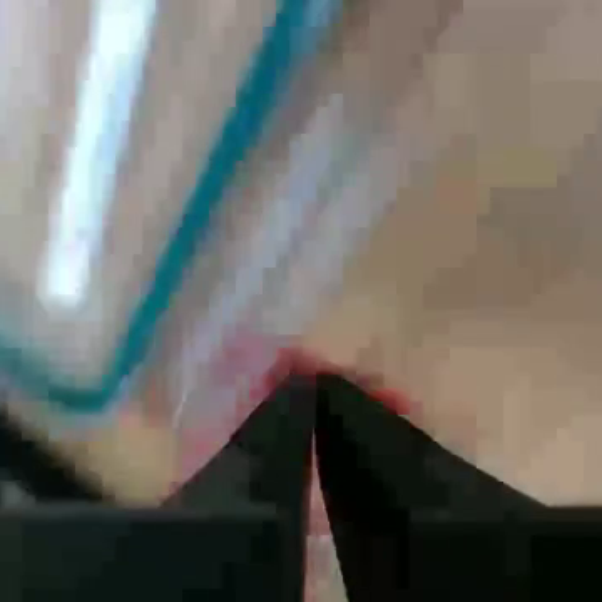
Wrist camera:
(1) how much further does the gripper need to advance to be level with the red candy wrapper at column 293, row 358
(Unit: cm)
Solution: Roughly 3.4 centimeters
